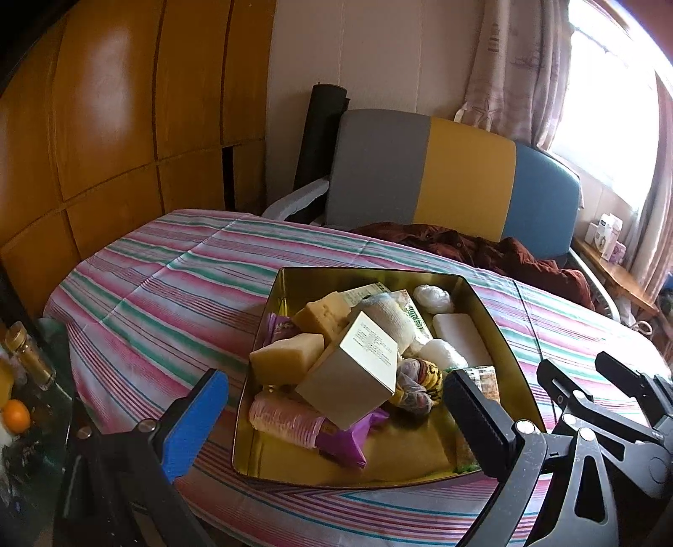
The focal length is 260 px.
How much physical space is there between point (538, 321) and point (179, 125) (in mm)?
1215

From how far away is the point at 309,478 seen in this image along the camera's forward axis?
182 millimetres

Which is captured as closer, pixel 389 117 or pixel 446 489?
pixel 446 489

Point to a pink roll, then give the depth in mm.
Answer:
(286,417), 192 mm

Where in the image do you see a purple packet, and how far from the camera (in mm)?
[345,438], 182 mm

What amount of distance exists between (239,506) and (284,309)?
0.26 metres

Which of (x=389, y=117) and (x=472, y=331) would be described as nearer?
(x=472, y=331)

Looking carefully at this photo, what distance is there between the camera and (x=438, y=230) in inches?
27.70

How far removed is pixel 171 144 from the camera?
683 mm

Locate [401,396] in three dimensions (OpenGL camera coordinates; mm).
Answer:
(59, -90, -211)

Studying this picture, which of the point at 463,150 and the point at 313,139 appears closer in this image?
the point at 463,150

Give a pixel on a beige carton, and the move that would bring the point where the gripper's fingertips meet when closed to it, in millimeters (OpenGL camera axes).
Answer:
(349,379), offset (10, -20, -31)

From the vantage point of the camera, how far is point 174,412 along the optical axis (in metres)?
0.07

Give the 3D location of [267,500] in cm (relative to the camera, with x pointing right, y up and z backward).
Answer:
(-5.6, -17.2, -16.0)

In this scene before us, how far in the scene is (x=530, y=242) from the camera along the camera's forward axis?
832 millimetres

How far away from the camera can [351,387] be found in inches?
6.42

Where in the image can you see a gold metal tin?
(488,322)

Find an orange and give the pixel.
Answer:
[17, 417]

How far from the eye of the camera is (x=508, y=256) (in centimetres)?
71.5

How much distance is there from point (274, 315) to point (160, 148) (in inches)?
32.86

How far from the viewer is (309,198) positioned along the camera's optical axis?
2.865 feet

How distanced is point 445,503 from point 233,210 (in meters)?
1.32
